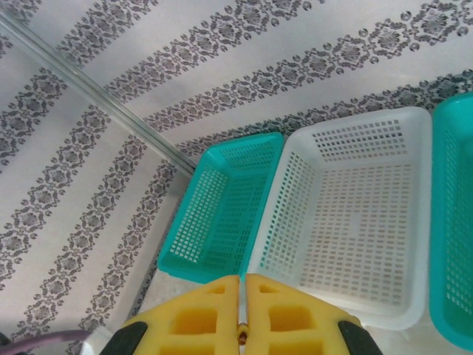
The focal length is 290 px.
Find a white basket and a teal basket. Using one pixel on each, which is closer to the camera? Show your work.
White basket: at (355, 215), depth ≈ 54.2 cm
Teal basket: at (222, 206), depth ≈ 79.0 cm
Compare the depths: 54.2 < 79.0
Closer: white basket
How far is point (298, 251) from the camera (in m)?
0.568
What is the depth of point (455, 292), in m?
0.347
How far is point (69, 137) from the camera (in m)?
0.748
